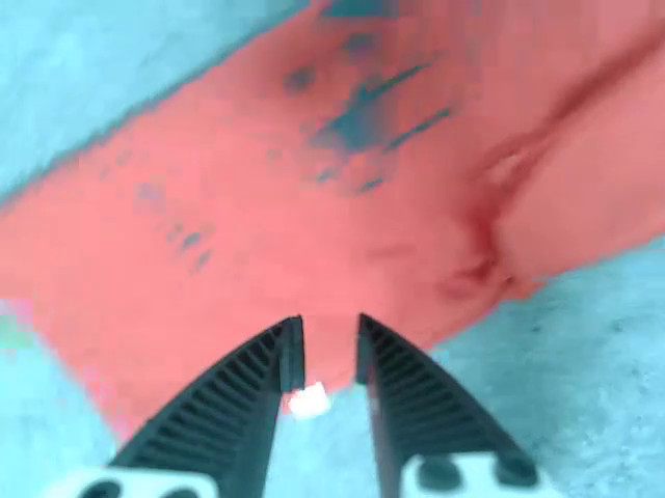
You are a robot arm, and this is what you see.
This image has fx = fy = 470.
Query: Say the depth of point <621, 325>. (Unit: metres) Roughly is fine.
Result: 0.22 m
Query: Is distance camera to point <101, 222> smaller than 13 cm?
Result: no
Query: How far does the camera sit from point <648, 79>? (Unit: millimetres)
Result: 184 mm
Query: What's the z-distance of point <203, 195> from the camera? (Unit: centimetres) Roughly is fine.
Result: 20 cm
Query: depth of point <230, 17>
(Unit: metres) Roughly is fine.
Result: 0.18 m
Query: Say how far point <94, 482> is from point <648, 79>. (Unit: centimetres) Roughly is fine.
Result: 22 cm
